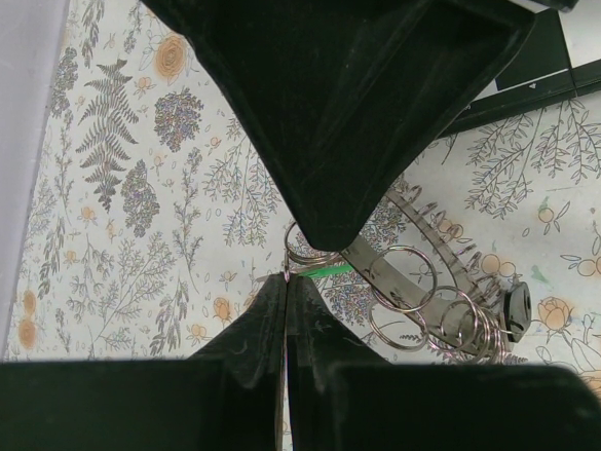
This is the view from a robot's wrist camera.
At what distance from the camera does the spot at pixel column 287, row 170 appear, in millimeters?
The depth is 109 mm.

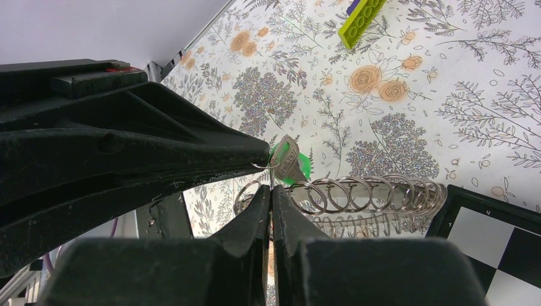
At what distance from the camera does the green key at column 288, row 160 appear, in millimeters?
The depth is 168 mm.

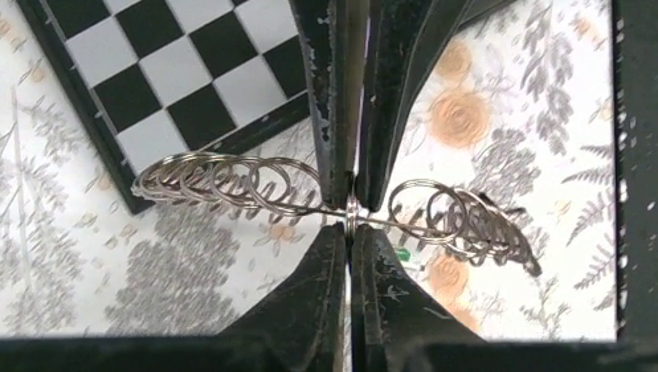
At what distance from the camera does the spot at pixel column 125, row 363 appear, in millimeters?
The depth is 33 mm.

